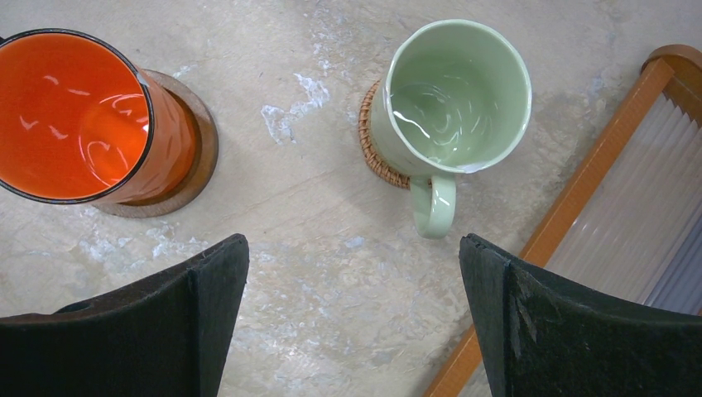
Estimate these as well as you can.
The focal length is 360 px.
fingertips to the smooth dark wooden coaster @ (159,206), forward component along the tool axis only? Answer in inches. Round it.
About 3 inches
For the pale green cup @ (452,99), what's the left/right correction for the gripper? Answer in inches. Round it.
Right by 3 inches
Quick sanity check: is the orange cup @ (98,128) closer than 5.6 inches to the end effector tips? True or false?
False
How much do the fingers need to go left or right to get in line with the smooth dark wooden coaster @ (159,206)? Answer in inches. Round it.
Left by 6 inches
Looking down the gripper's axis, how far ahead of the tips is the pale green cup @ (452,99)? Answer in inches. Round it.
About 6 inches
